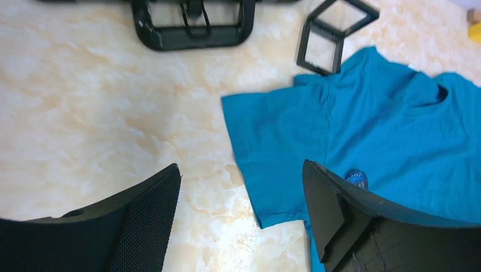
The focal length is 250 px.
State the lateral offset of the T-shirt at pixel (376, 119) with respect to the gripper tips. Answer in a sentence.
The sideways correction needed to align the end effector with the T-shirt at pixel (376, 119) is 0.209 metres to the right.
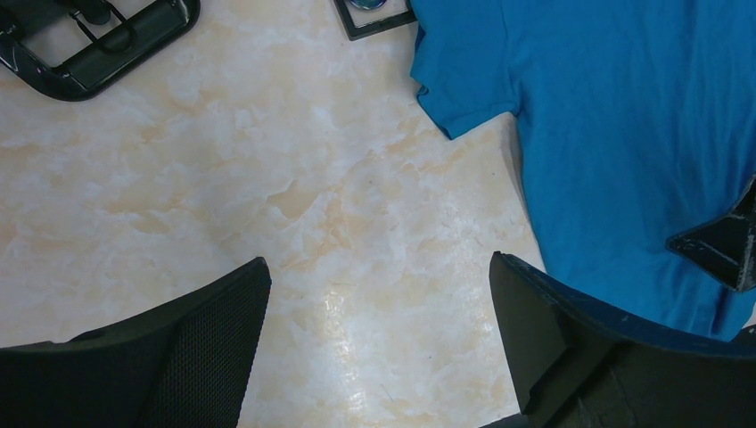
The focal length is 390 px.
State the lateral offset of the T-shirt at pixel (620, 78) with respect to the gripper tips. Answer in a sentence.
The sideways correction needed to align the end effector with the T-shirt at pixel (620, 78) is 0.243 metres to the right.
